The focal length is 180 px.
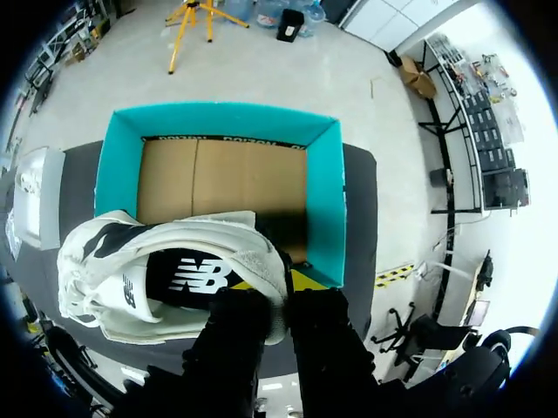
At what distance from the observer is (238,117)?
0.284m

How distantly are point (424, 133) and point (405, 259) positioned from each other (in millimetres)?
1591

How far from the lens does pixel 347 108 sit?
1.380m

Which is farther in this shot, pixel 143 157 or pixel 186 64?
pixel 186 64

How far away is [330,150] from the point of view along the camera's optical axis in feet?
1.028

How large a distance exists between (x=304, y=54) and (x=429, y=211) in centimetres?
215.8

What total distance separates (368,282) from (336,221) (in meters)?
0.316

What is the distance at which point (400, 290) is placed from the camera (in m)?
1.493

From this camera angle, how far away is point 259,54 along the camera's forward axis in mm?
1206

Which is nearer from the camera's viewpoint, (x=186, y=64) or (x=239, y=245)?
(x=239, y=245)

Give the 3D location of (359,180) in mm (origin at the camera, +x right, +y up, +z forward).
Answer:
(215, 67, 468)

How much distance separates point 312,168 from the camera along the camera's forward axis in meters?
0.390

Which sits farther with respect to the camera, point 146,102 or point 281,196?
point 146,102

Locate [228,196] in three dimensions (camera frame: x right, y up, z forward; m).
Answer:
(-0.109, 0.019, 0.379)

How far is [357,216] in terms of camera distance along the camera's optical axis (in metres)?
0.460

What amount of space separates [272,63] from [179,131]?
1.407 m

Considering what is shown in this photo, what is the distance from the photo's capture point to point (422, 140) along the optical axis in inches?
65.96
